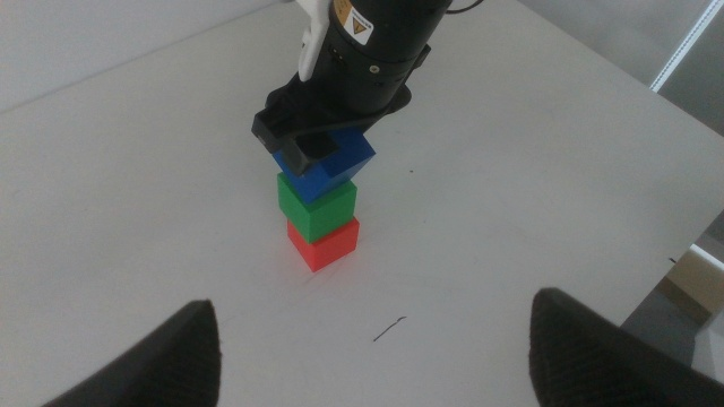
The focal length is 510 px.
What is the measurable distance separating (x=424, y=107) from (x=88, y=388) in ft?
2.057

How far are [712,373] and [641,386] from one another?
52.2cm

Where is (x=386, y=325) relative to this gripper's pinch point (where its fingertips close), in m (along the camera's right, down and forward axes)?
(0.019, 0.084, 0.365)

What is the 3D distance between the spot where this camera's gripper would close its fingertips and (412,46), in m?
0.207

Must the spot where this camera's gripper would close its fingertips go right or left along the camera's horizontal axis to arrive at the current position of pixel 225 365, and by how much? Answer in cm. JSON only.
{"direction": "left", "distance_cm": 12.3}

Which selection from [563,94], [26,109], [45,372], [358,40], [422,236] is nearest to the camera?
[358,40]

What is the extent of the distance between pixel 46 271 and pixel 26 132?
0.198 m

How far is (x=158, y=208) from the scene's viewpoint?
0.546m

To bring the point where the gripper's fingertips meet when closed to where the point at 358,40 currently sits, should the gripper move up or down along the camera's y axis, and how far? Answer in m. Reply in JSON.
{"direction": "up", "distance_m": 0.121}

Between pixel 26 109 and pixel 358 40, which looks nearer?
pixel 358 40

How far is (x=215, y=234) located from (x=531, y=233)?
336 millimetres

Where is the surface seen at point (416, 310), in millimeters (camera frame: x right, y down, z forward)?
(54, 103, 496)

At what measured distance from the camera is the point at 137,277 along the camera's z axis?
49.5 centimetres

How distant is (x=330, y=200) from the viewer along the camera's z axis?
1.442ft

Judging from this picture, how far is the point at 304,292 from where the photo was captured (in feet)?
1.642

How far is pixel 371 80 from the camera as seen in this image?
30.9cm

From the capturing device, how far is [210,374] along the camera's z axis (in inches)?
4.41

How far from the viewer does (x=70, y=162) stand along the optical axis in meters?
0.573

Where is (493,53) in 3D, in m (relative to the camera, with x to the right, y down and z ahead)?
(0.193, -0.220, 0.752)

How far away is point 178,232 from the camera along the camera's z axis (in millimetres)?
529

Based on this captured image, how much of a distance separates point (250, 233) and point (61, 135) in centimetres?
26.2

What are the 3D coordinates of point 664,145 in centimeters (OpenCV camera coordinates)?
(38.4, -7.4, 65.3)

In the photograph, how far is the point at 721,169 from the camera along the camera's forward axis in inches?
24.87

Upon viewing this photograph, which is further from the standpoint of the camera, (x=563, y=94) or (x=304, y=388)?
(x=563, y=94)

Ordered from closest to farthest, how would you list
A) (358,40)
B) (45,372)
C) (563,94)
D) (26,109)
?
(358,40) < (45,372) < (26,109) < (563,94)

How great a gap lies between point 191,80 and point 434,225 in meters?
0.371

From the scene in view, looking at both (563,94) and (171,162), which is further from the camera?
(563,94)
